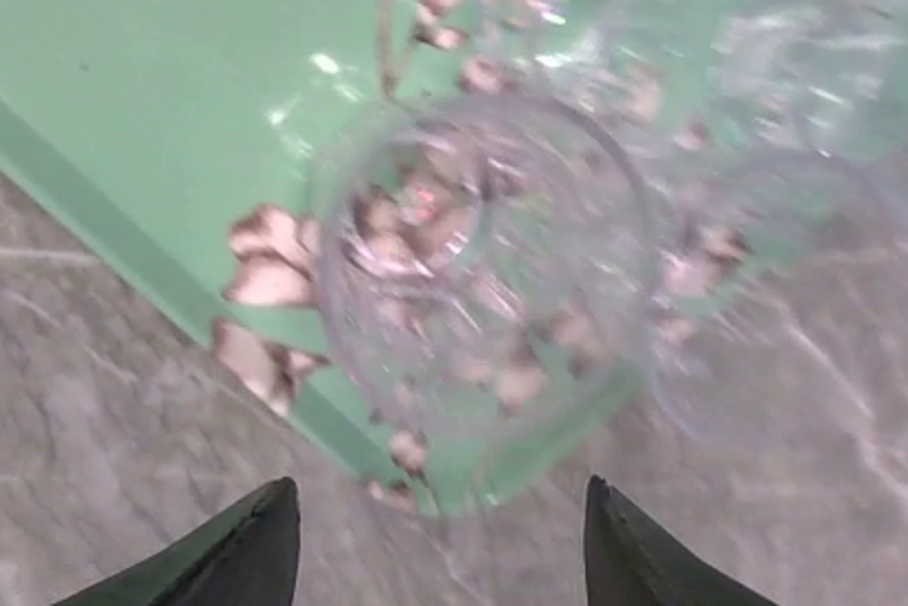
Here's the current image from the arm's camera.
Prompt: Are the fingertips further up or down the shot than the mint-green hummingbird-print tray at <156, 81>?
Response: down

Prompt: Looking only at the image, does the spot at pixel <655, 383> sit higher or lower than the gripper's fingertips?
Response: higher

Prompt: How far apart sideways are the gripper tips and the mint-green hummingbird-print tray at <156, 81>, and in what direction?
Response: left by 9cm

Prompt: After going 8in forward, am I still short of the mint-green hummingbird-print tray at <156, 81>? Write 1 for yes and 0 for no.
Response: 0

